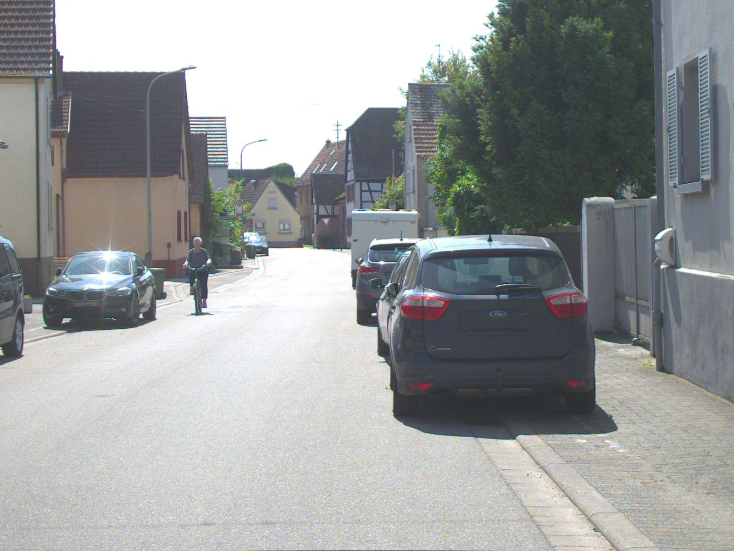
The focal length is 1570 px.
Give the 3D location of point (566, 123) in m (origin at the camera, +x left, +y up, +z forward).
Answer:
(-3.33, 2.52, 26.26)

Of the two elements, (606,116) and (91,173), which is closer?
(606,116)

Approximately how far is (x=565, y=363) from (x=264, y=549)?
594cm

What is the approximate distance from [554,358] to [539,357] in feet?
0.41

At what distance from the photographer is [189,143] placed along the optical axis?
67.4 meters

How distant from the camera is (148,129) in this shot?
2674 inches

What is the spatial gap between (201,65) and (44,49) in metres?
13.0

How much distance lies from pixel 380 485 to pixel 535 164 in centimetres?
1731

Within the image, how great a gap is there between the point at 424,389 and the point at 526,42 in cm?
1505

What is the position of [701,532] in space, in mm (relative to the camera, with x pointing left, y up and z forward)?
(-1798, -1372, 8465)

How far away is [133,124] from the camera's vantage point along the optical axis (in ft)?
223

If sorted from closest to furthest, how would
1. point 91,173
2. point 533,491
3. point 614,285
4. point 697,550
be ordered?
point 697,550 → point 533,491 → point 614,285 → point 91,173

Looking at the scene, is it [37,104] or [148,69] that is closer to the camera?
[37,104]

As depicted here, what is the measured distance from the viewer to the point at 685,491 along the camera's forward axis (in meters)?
9.70

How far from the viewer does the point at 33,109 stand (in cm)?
4695

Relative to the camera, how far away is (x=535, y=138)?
88.9ft

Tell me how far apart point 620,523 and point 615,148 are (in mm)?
18069

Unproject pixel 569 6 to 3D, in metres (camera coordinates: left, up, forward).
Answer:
(-3.45, 4.55, 26.79)

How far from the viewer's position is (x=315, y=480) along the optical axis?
33.2 feet

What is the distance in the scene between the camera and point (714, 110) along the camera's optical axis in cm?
1585

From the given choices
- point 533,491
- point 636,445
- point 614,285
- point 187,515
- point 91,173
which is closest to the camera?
point 187,515

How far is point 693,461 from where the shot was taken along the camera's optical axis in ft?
35.5
